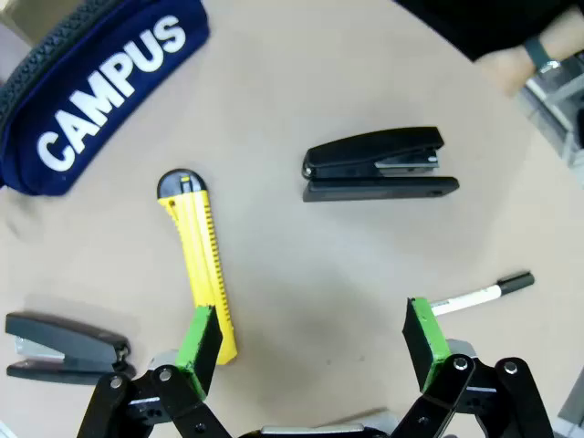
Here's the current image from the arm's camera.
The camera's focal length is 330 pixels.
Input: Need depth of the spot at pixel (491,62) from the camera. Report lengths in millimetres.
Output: 342
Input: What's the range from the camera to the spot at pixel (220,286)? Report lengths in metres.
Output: 0.232
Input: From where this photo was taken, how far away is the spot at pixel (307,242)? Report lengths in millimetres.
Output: 251
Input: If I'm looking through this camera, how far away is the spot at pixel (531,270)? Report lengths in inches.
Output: 10.8
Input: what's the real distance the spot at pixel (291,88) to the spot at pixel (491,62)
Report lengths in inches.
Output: 11.5
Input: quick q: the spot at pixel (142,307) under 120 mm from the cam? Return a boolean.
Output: false
